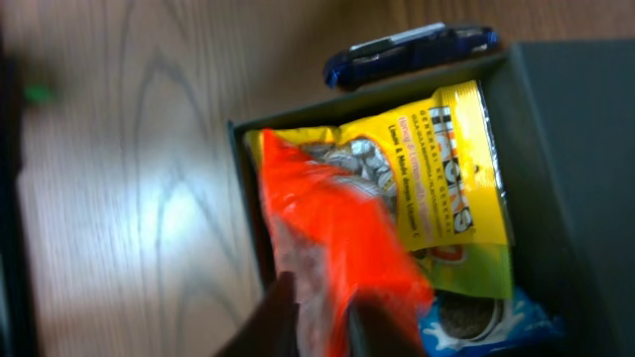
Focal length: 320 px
The physical width of the green packet @ (x=466, y=269) comes out to 3.2 cm.
In this image, the depth of the blue snack wrapper @ (x=472, y=326) is roughly 21.5 cm.
